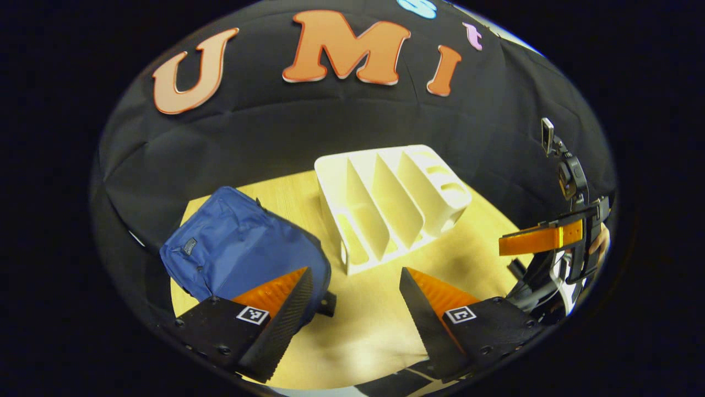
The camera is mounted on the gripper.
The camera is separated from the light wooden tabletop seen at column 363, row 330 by 26.0cm.
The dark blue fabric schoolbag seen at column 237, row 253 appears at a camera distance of 29.3cm.
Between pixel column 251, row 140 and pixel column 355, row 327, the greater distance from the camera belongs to pixel column 251, row 140.
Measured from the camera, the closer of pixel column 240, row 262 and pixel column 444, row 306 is pixel column 444, row 306.
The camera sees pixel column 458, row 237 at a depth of 41.4cm.
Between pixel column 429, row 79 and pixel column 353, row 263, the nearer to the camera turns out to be pixel column 353, row 263.
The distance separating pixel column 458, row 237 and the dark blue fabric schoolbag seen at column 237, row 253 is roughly 54.5cm.
